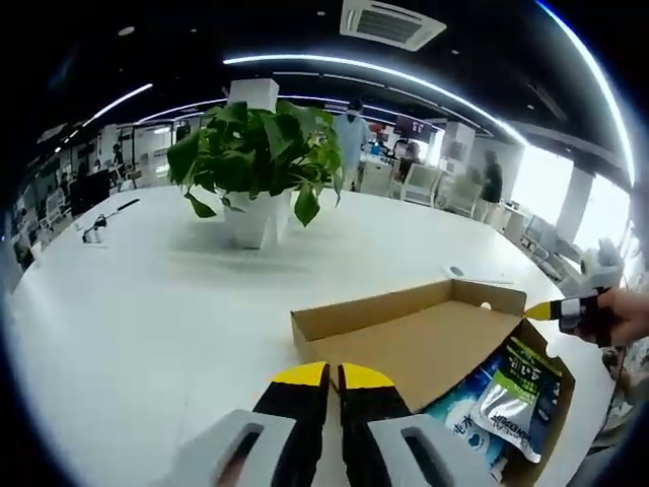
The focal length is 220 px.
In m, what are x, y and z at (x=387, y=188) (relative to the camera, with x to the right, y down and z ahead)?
(0.755, -1.081, 2.817)

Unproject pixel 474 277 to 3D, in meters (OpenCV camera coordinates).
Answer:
(0.362, 0.033, 0.469)

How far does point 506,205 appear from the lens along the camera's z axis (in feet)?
9.839

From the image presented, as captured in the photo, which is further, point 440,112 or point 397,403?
point 440,112

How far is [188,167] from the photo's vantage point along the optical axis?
0.766ft

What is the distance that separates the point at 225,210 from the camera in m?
0.376

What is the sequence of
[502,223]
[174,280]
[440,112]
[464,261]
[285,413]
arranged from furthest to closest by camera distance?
[440,112], [502,223], [464,261], [174,280], [285,413]

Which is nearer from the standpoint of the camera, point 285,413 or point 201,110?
point 285,413

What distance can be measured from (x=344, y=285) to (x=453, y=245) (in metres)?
0.459

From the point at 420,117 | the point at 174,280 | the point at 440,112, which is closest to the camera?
the point at 174,280

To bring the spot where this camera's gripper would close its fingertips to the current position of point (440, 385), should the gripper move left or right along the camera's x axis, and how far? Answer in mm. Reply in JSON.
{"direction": "right", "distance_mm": 89}

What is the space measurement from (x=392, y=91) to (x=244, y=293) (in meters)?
5.391

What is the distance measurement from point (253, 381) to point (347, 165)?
2.641 m

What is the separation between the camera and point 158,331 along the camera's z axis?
8.48 inches

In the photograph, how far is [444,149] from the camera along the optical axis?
276.5 cm

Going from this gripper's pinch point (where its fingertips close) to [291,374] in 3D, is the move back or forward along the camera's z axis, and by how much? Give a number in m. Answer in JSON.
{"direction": "back", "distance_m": 0.034}

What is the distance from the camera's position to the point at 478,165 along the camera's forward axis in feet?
13.700

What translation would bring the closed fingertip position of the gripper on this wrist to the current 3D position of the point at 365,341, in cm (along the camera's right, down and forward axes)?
(3.9, 3.9, 11.2)

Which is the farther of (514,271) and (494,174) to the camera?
(494,174)

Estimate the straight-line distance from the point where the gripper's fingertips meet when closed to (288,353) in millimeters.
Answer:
144

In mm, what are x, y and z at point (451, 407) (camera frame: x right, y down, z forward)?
(118, 143, 155)

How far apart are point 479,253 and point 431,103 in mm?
5176

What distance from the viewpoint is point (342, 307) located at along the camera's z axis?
257 millimetres

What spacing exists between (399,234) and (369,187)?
2.465 metres

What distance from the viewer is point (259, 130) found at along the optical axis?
259 millimetres

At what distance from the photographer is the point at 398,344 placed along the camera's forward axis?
221mm

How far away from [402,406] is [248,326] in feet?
0.817
